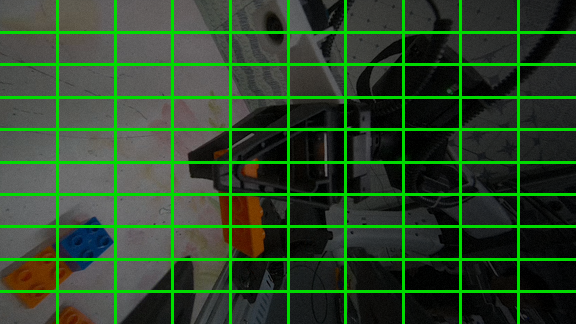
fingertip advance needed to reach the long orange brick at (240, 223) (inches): 2.2
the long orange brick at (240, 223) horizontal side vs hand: left
